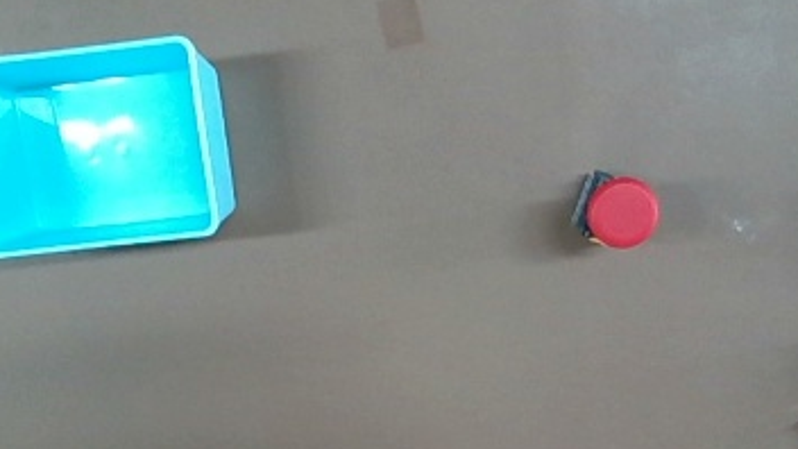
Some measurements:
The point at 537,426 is 0.000 meters above the tabletop.
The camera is 0.557 meters above the tabletop.
